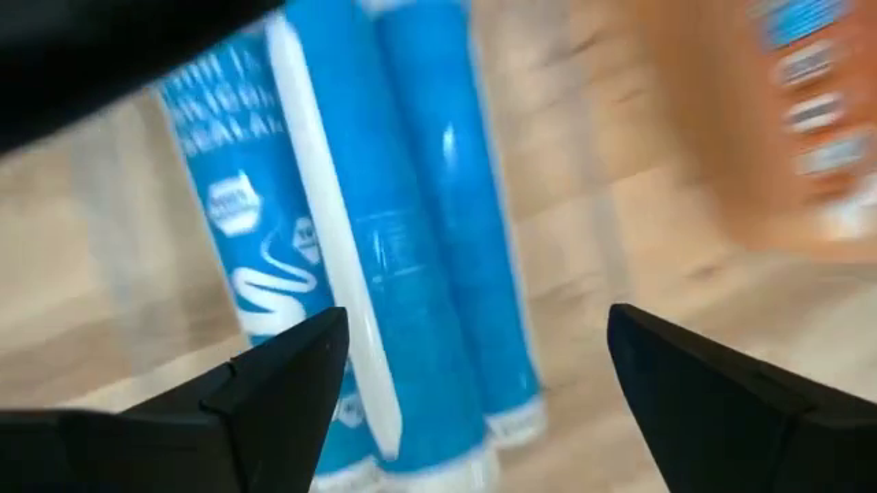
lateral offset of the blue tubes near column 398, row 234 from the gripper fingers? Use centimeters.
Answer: 2.6 to the left
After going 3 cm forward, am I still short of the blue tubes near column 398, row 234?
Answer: Yes
